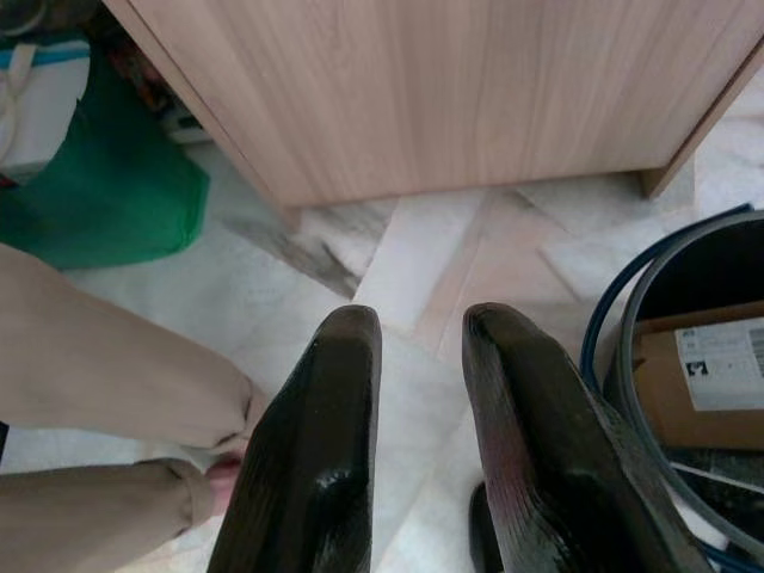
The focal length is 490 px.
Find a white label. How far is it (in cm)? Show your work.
Location: (720, 355)
Opposite edges: (719, 325), (719, 410)
Size in pixels = 410 - 325 = 85 px
Physical size: about 9.0 cm
Depth = focal length * physical size / size in pixels = 490 * 9.0 / 85 = 51.9 cm
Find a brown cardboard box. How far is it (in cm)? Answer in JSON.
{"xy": [733, 429], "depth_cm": 50.9}
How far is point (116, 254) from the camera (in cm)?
82.4
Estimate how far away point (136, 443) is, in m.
0.760
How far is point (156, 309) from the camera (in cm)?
82.3
